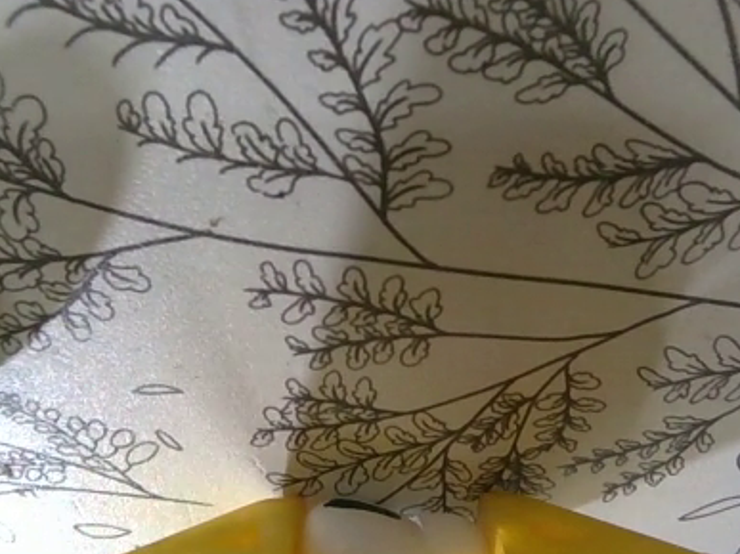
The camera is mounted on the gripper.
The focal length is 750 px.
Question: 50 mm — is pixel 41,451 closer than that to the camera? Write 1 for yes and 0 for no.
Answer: 0

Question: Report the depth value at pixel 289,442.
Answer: 85 mm

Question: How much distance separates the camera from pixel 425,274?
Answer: 71 mm

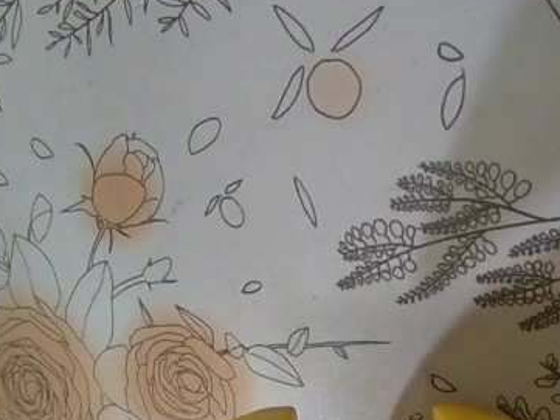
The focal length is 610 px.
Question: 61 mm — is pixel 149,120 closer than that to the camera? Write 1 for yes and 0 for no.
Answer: 0

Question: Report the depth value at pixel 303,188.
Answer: 99 mm

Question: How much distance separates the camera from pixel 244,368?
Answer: 111 mm

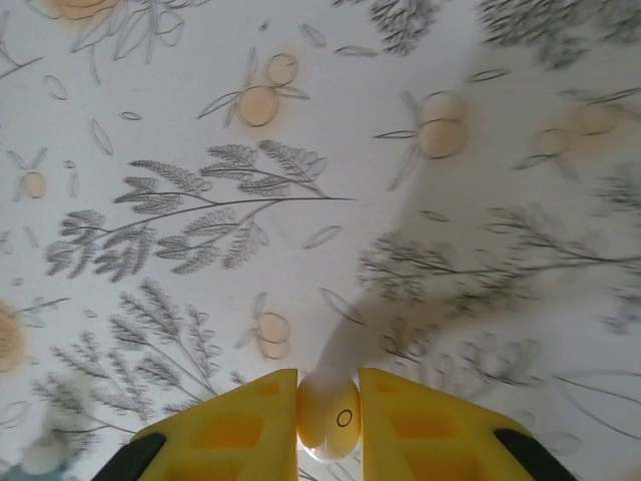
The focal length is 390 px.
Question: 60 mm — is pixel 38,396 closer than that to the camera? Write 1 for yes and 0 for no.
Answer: 0

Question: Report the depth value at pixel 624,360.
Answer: 82 mm

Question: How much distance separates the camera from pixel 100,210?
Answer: 126 mm

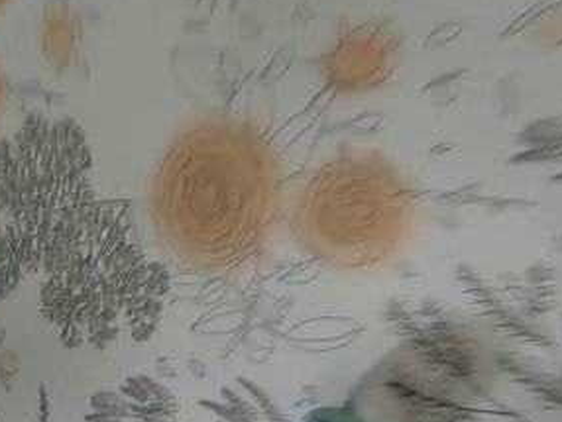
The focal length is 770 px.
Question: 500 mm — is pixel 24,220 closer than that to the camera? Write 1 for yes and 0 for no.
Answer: 1

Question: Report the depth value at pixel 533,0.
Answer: 171 mm

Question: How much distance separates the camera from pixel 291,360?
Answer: 196 mm

